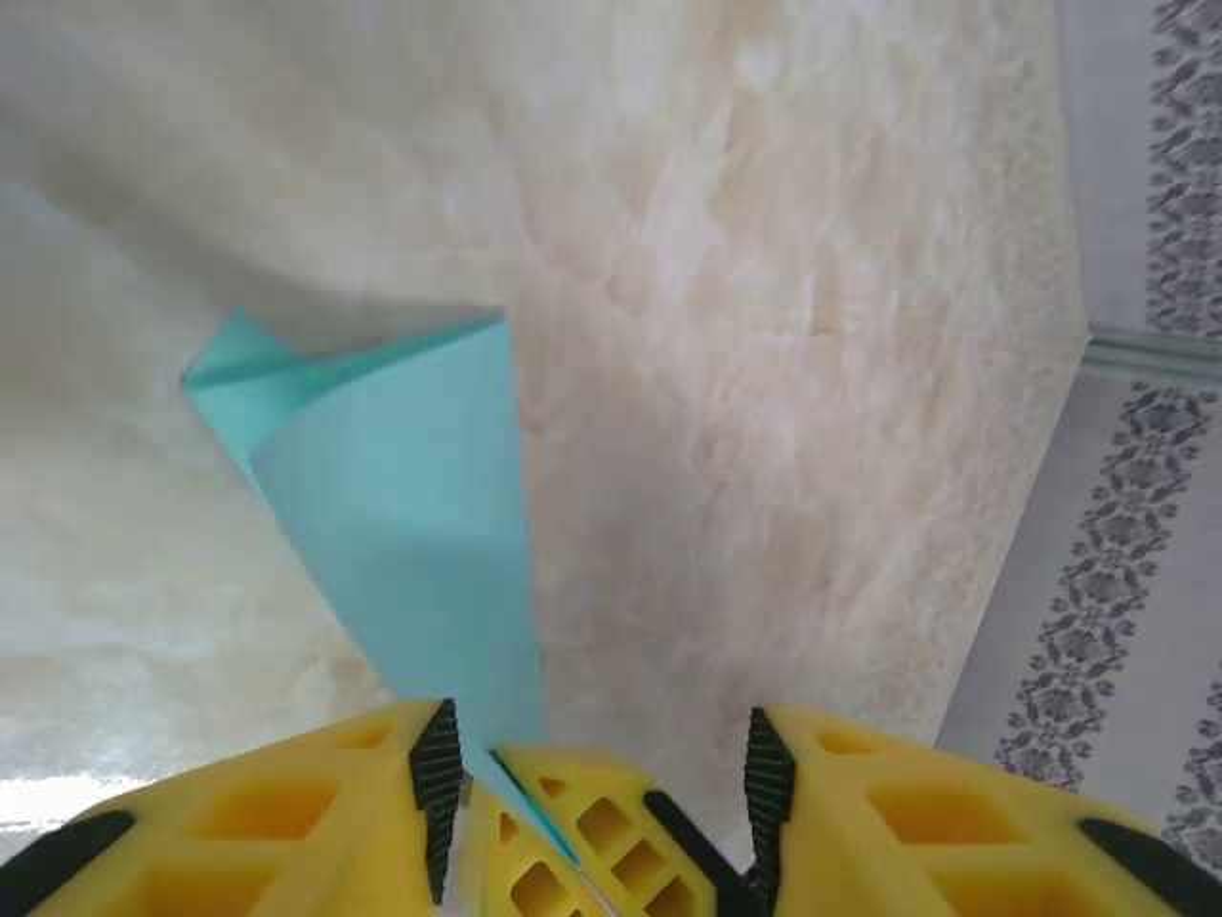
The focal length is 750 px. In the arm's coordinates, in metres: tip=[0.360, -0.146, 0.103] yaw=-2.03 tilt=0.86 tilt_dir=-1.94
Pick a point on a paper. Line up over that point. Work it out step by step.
Paper: pixel (379, 453)
Going straight down, the gripper lands at: (256, 520)
Error right in the image ≈ 0.028 m
Error up in the image ≈ 0.006 m
Image right, in the arm's axes = (cos(yaw), sin(yaw)) = (cos(-2.03), sin(-2.03)) = (-0.443, -0.896)
Image up, in the arm's axes = (-sin(yaw), cos(yaw)) = (0.896, -0.443)
Move = error right * image right + error up * image up = 0.028 * (-0.443, -0.896) + 0.006 * (0.896, -0.443) = (-0.007, -0.028) m
Target = tip + move = (0.360, -0.146) + (-0.007, -0.028) = (0.353, -0.174) m
Length of the move = sqrt((-0.007)^2 + (-0.028)^2) = 0.029 m
Lined up before moving (within 0.02 m)? 0.029 >= 0.02, so no
